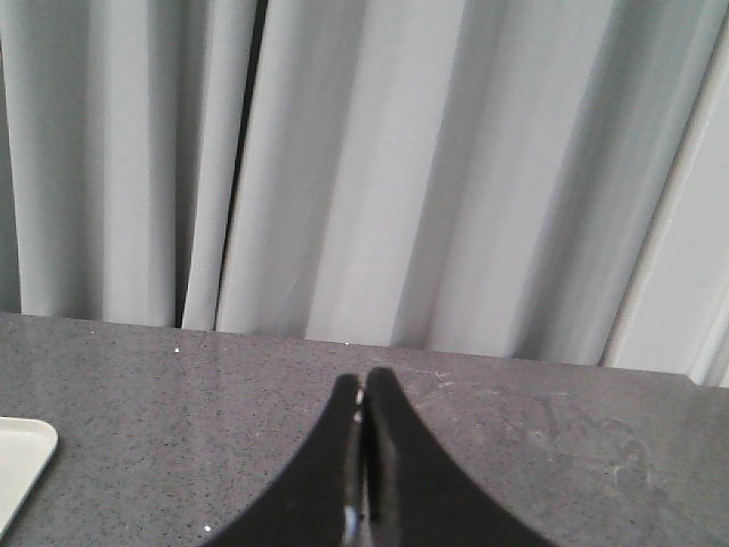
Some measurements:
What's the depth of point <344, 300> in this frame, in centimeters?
76.1 centimeters
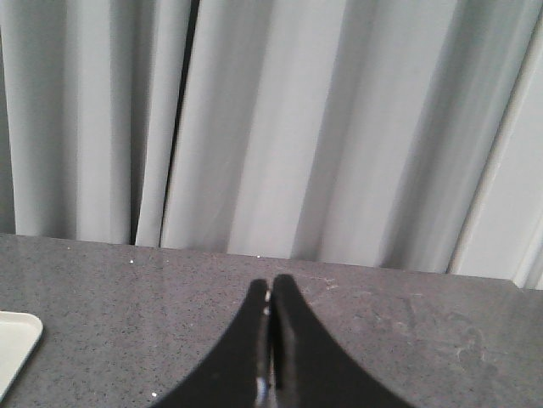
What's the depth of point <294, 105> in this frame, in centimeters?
66.5 centimeters
